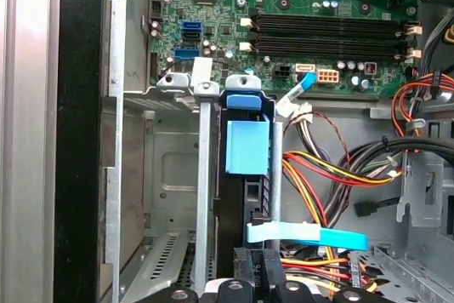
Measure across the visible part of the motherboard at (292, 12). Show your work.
Actual span ≈ 24.5 cm
Edges: (150, 12), (417, 12)
Apparent span = 417 - 150 = 267 px
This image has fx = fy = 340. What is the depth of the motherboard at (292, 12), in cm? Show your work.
Distance from the camera = focal length · actual span / apparent span = 340 · 24.5 / 267 = 31.2 cm
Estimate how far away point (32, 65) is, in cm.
31.8
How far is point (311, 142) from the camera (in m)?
0.292
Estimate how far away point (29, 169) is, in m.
0.319
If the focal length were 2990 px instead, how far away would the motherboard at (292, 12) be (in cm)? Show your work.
Distance from the camera = focal length · actual span / apparent span = 2990 · 24.5 / 267 = 274.4 cm
